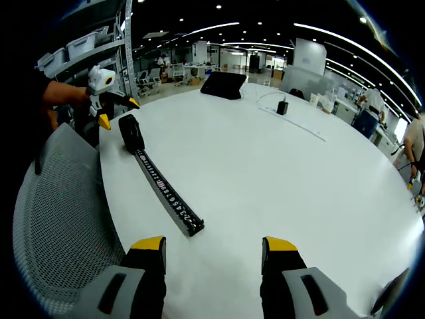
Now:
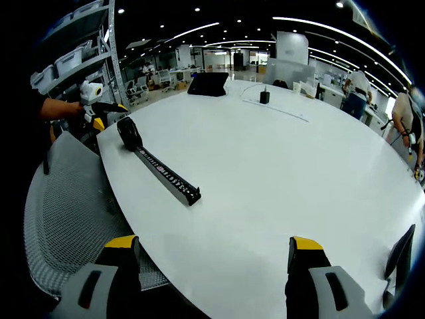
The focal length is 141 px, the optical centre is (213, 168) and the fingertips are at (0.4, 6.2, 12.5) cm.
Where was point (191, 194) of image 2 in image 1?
[193, 224]
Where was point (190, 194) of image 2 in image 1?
[193, 224]
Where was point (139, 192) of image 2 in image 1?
[134, 208]
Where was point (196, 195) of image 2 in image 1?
[199, 226]
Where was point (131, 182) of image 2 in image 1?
[127, 194]
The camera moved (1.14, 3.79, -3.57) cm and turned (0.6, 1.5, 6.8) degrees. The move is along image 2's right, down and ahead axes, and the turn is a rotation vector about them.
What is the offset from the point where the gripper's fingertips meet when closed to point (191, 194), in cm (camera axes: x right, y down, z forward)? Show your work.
Match in image 1: (193, 224)
Lens distortion: too large to triangulate
Depth ≈ 20.6 cm
Right of the camera = (x - centre x) · depth / focal length = (191 - 213) · 20.6 / 141 = -3.2 cm
Down from the camera = (y - centre y) · depth / focal length = (194 - 168) · 20.6 / 141 = 3.8 cm
Offset = (right, down, depth) - fingertips = (-3.2, 3.8, 20.6) - (0.4, 6.2, 12.5) = (-3.6, -2.4, 8.1) cm
Between the fingers? no
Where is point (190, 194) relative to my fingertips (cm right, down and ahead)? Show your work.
Match in image 1: (193, 224)
Lens distortion: too large to triangulate
Depth ≈ 20.7 cm
Right of the camera = (x - centre x) · depth / focal length = (190 - 213) · 20.7 / 141 = -3.4 cm
Down from the camera = (y - centre y) · depth / focal length = (194 - 168) · 20.7 / 141 = 3.8 cm
Offset = (right, down, depth) - fingertips = (-3.4, 3.8, 20.7) - (0.4, 6.2, 12.5) = (-3.8, -2.4, 8.2) cm
Between the fingers? no
